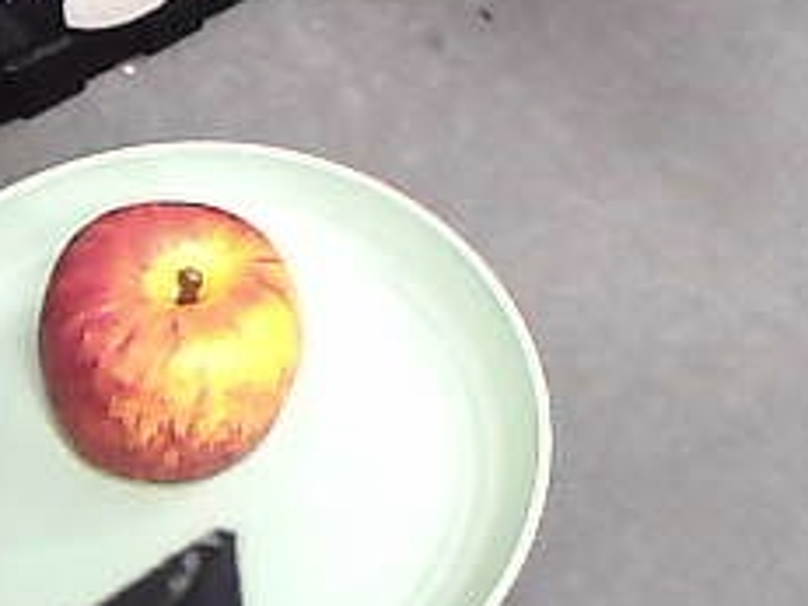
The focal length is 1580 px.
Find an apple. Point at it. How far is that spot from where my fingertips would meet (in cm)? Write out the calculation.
Where the fingertips would meet: at (573, 578), depth: about 13.3 cm
Apple: at (173, 310), depth: about 42.4 cm
Forward = object depth - fingertip depth = 42.4 - 13.3 = 29.1 cm
Right of the fingertips: about -10.7 cm
Down from the fingertips: about -1.3 cm
Total distance = sqrt(forward^2 + right^2 + down^2) = sqrt(29.1^2 + (-10.7)^2 + (-1.3)^2) = 31.0 cm
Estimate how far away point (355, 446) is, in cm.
47.3
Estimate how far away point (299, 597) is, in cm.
44.5
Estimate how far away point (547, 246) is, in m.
0.536
